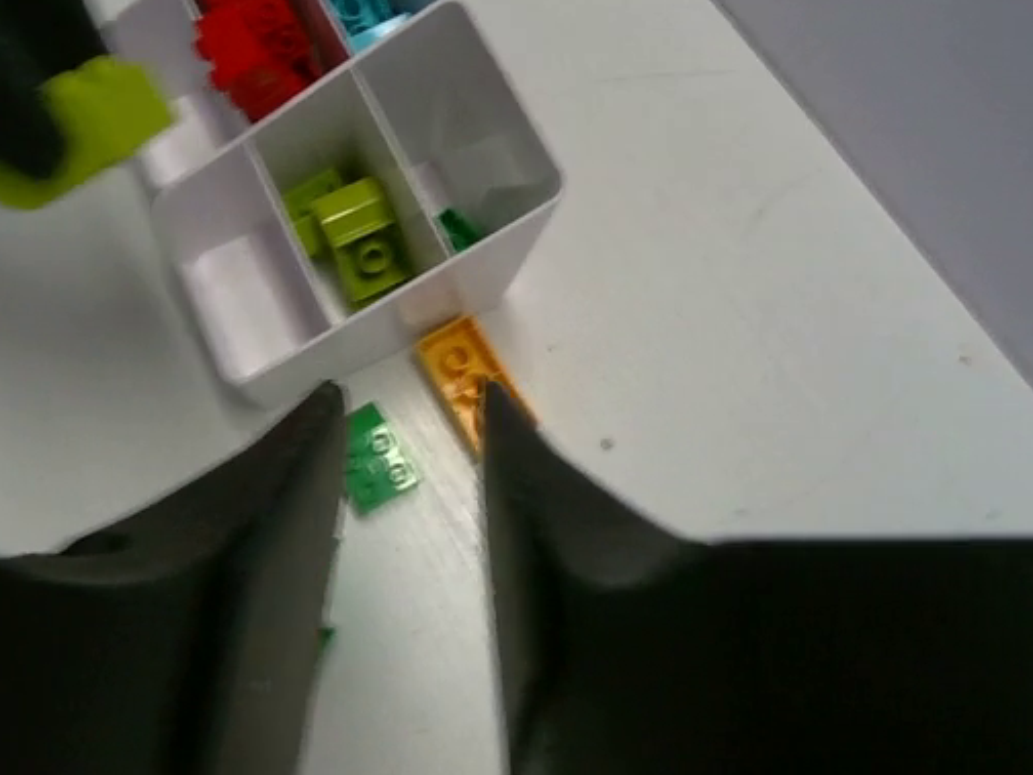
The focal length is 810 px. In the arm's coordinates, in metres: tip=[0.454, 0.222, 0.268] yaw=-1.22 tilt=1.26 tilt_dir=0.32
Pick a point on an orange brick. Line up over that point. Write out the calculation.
Orange brick: at (466, 368)
Spot straight below the gripper: (388, 536)
Error right in the picture ≈ 0.035 m
Error up in the picture ≈ 0.077 m
Picture right, in the arm's axes = (cos(yaw), sin(yaw)) = (cos(-1.22), sin(-1.22)) = (0.344, -0.939)
Picture up, in the arm's axes = (-sin(yaw), cos(yaw)) = (0.939, 0.344)
Move = error right · picture right + error up · picture up = 0.035 · (0.344, -0.939) + 0.077 · (0.939, 0.344) = (0.084, -0.006) m
Target = tip + move = (0.454, 0.222) + (0.084, -0.006) = (0.538, 0.216) m
Length of the move = √(0.084² + (-0.006)²) = 0.084 m
Lined up to begin with (within 0.02 m)? 0.084 ≥ 0.02, so no
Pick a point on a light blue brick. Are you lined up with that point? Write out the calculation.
Light blue brick: at (365, 3)
Spot straight below the gripper: (388, 536)
Error right in the picture ≈ -0.021 m
Error up in the picture ≈ 0.249 m
Picture right, in the arm's axes = (cos(yaw), sin(yaw)) = (cos(-1.22), sin(-1.22)) = (0.344, -0.939)
Picture up, in the arm's axes = (-sin(yaw), cos(yaw)) = (0.939, 0.344)
Move = error right · picture right + error up · picture up = -0.021 · (0.344, -0.939) + 0.249 · (0.939, 0.344) = (0.227, 0.105) m
Target = tip + move = (0.454, 0.222) + (0.227, 0.105) = (0.681, 0.327) m
Length of the move = √(0.227² + 0.105²) = 0.250 m
Lined up (within 0.02 m)? 0.250 ≥ 0.02, so no
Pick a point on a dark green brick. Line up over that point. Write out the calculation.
Dark green brick: at (380, 460)
Spot straight below the gripper: (388, 536)
Error right in the picture ≈ -0.005 m
Error up in the picture ≈ 0.033 m
Picture right, in the arm's axes = (cos(yaw), sin(yaw)) = (cos(-1.22), sin(-1.22)) = (0.344, -0.939)
Picture up, in the arm's axes = (-sin(yaw), cos(yaw)) = (0.939, 0.344)
Move = error right · picture right + error up · picture up = -0.005 · (0.344, -0.939) + 0.033 · (0.939, 0.344) = (0.029, 0.016) m
Target = tip + move = (0.454, 0.222) + (0.029, 0.016) = (0.483, 0.238) m
Length of the move = √(0.029² + 0.016²) = 0.033 m
Lined up to begin with (within 0.02 m)? 0.033 ≥ 0.02, so no
